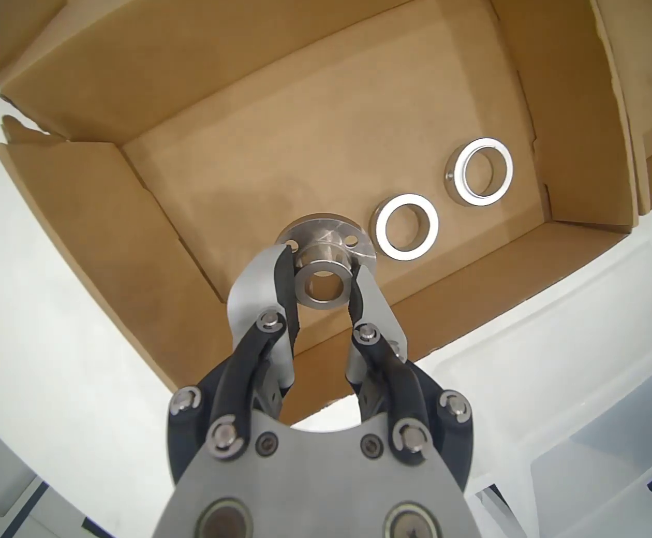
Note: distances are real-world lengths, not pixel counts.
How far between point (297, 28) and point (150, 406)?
0.318 m

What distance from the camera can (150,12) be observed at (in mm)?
103

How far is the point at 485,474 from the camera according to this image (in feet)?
0.984

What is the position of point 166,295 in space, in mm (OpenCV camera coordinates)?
(-97, 16, 145)

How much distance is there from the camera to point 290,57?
163 mm

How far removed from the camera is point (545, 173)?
0.671 feet

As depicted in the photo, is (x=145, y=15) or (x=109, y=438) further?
(x=109, y=438)

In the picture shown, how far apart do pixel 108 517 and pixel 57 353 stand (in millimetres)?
210

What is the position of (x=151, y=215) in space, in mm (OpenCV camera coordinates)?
(-117, -36, 160)

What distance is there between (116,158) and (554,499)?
67.0 centimetres

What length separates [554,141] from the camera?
0.604ft

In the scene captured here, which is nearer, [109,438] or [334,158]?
[334,158]

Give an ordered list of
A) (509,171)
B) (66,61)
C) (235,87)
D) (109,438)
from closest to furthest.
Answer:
(66,61)
(235,87)
(509,171)
(109,438)

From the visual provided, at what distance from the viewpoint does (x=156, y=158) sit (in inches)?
6.53

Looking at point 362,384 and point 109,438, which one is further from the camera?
point 109,438

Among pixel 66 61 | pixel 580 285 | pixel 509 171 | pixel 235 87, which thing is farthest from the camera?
pixel 580 285

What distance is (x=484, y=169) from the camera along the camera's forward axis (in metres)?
0.199

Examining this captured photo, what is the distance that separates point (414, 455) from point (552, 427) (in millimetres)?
395

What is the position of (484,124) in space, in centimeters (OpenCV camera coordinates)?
(12.4, -11.3, 19.1)

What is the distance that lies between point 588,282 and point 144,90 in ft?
1.364

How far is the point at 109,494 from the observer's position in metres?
0.223

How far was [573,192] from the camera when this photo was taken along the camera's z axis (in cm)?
18.9

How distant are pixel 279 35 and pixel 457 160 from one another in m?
0.147
